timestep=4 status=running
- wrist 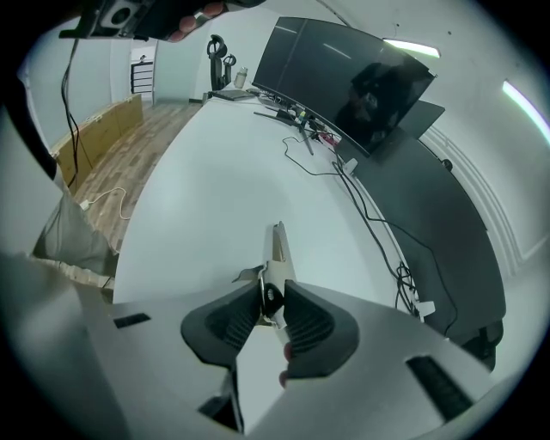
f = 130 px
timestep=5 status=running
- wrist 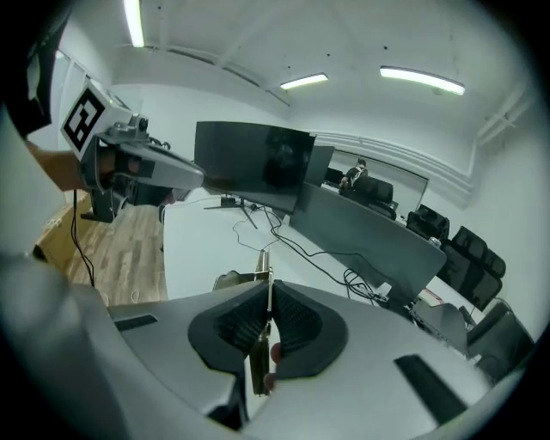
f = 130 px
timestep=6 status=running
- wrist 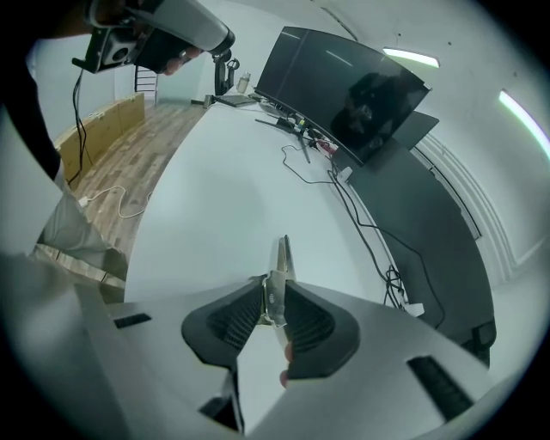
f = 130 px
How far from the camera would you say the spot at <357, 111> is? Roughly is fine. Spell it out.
Three hundred seven millimetres.
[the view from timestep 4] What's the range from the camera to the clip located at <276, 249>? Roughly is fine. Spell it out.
One hundred sixty-nine millimetres.
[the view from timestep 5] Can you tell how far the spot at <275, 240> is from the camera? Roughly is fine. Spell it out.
Five hundred seventy-three millimetres.
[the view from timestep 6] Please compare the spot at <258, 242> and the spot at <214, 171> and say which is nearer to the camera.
The spot at <258, 242>.
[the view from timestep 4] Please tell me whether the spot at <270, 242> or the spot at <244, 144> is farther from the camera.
The spot at <244, 144>.
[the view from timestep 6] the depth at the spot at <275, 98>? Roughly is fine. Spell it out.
Four hundred fifty-four millimetres.
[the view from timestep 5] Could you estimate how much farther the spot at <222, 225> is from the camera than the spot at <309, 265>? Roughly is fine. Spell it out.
One hundred five millimetres.
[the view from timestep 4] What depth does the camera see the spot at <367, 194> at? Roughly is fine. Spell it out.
Four hundred nineteen millimetres.
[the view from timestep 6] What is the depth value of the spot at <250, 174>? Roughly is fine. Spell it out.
Two hundred seventy-three millimetres.
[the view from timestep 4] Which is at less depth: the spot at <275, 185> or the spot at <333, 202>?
The spot at <275, 185>.
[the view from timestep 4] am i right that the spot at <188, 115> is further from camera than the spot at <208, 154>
Yes.
